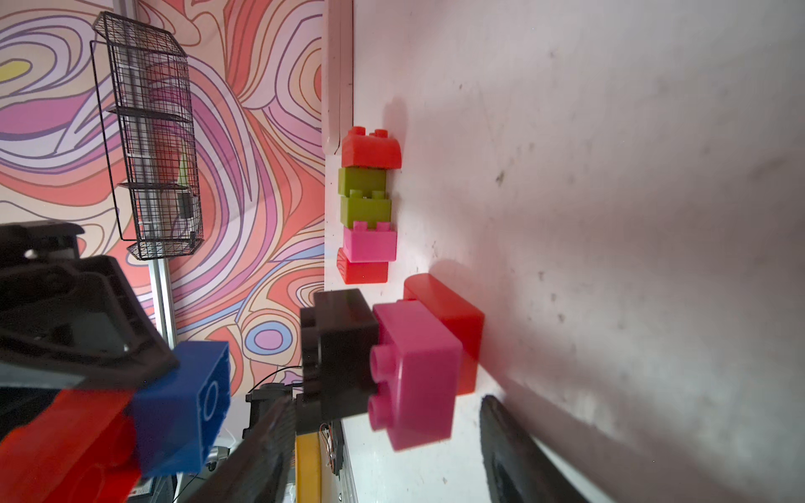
Range to the red brick at 457,322? A rough figure will do.
approximately 104 millimeters
Quick check: fingertips to the black brick at 344,344, along the approach axis, how far? A rough figure will do.
approximately 10 millimeters
How far the fingers are from the pink brick at 414,370? A rough figure will do.
approximately 22 millimeters
The red brick at 457,322: left or right of the hand?
right
camera to the blue brick at 183,409 distance pls
A rough figure will do.
approximately 96 millimeters
Figure out whether the blue brick at 183,409 lies left or right of the hand.
left
How far do I shift left or right to line up with the black brick at 344,344? A rough figure will do.
left 16 millimeters
